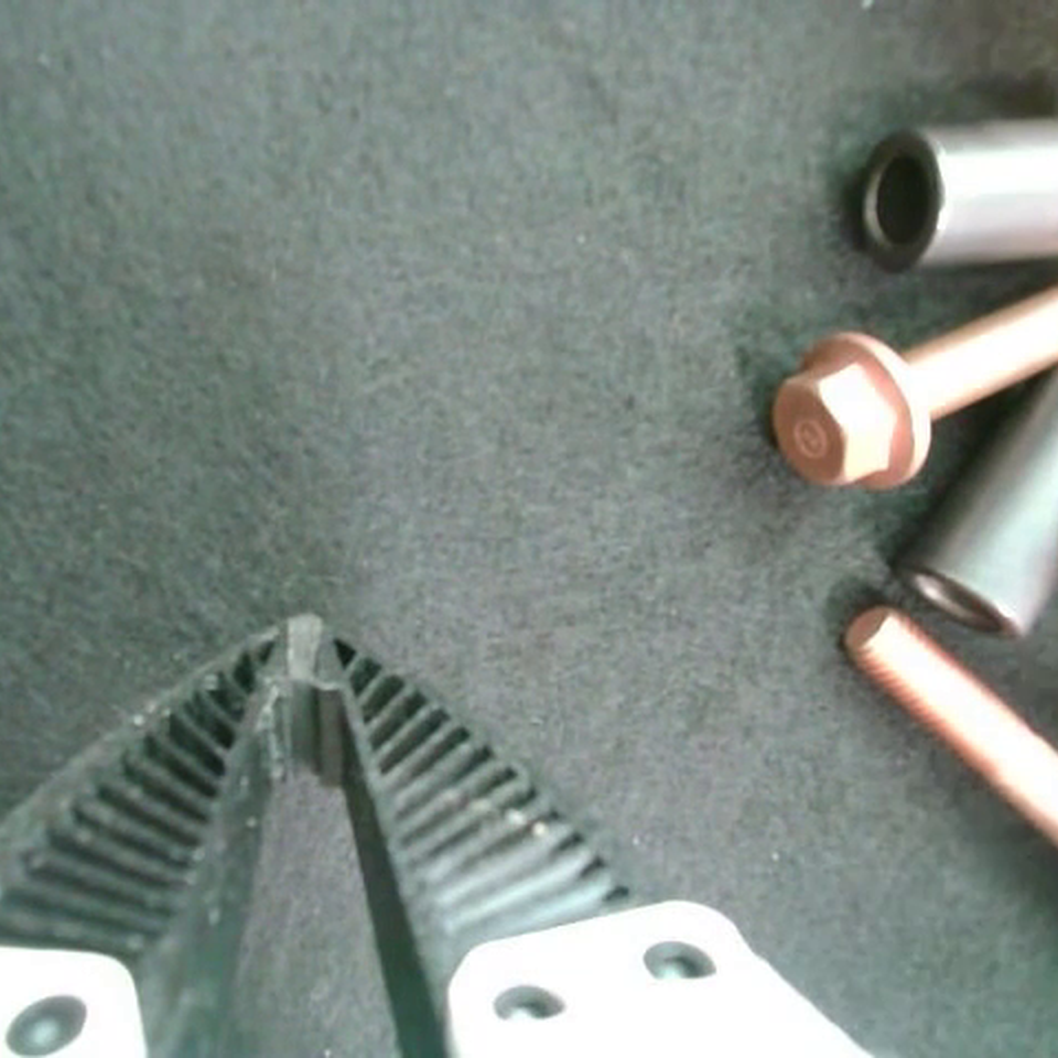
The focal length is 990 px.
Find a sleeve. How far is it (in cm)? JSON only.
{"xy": [990, 197], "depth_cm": 12.1}
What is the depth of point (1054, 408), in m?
0.130
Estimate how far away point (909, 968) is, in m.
0.141
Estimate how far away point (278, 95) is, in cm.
12.3
